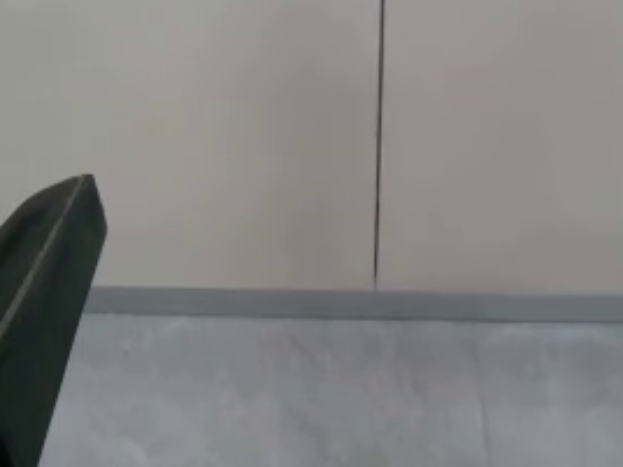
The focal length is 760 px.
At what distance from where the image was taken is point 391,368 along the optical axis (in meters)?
0.91

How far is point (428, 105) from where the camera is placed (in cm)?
65.7

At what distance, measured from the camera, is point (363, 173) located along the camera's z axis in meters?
0.72

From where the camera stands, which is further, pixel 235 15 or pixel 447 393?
pixel 447 393

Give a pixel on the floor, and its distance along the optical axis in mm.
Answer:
(333, 430), 850 mm

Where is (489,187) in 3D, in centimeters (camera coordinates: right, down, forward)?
(17.0, -4.5, 71.9)

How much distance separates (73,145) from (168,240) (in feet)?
0.47

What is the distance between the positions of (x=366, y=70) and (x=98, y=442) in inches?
20.39

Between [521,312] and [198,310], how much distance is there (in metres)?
0.40

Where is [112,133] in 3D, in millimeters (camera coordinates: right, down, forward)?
(-182, -92, 697)

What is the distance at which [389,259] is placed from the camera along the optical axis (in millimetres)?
801

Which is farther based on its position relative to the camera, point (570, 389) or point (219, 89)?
point (570, 389)

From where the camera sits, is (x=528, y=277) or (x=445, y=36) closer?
(x=445, y=36)

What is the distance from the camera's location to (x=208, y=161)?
716mm

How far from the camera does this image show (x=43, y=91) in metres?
0.67

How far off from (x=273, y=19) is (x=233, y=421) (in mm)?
469

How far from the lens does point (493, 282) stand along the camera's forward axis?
81.9 cm

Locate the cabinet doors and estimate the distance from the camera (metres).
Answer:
(380, 12), 0.596 metres

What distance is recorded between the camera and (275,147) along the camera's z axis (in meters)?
0.70
